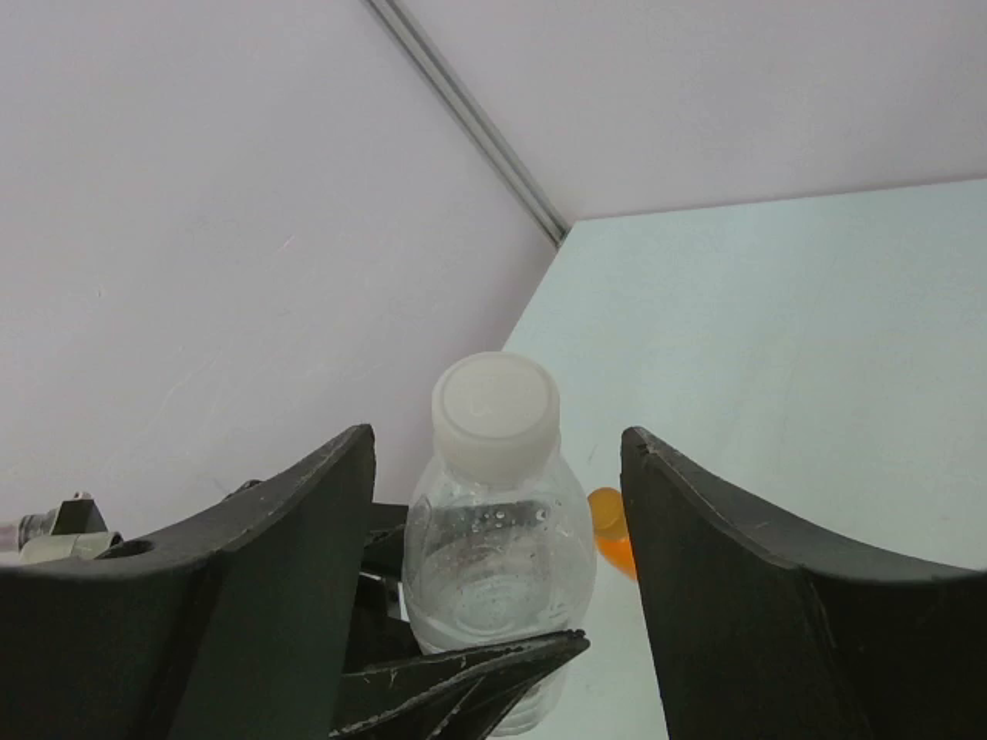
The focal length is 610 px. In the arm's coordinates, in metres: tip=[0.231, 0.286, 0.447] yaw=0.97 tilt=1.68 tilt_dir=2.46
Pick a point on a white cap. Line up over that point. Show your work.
White cap: at (495, 401)
Where the gripper would land: (497, 443)
Gap right in the picture ≈ 0.002 m
Gap up in the picture ≈ 0.012 m
Picture right, in the arm's axes = (cos(yaw), sin(yaw)) = (cos(0.97), sin(0.97)) = (0.565, 0.825)
Picture up, in the arm's axes = (-sin(yaw), cos(yaw)) = (-0.825, 0.565)
Move = gap right * picture right + gap up * picture up = 0.002 * (0.565, 0.825) + 0.012 * (-0.825, 0.565) = (-0.009, 0.008) m
Goal = tip + move = (0.231, 0.286) + (-0.009, 0.008) = (0.222, 0.294) m
Length of the move = sqrt((-0.009)^2 + 0.008^2) = 0.012 m
Lined up to begin with (within 0.02 m)? 0.012 < 0.02, so yes
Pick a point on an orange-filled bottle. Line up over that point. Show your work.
Orange-filled bottle: at (611, 532)
Where the gripper would land: (497, 443)
Gap right in the picture ≈ -0.117 m (measured in the arm's xy plane; from this camera angle, the point appears right of the landing spot)
Gap up in the picture ≈ 0.174 m (measured in the arm's xy plane; from this camera angle, the point appears below the landing spot)
Picture right, in the arm's axes = (cos(yaw), sin(yaw)) = (cos(0.97), sin(0.97)) = (0.565, 0.825)
Picture up, in the arm's axes = (-sin(yaw), cos(yaw)) = (-0.825, 0.565)
Move = gap right * picture right + gap up * picture up = -0.117 * (0.565, 0.825) + 0.174 * (-0.825, 0.565) = (-0.210, 0.002) m
Goal = tip + move = (0.231, 0.286) + (-0.210, 0.002) = (0.021, 0.288) m
Length of the move = sqrt((-0.210)^2 + 0.002^2) = 0.210 m
Lined up to begin with (within 0.02 m)? 0.210 >= 0.02, so no
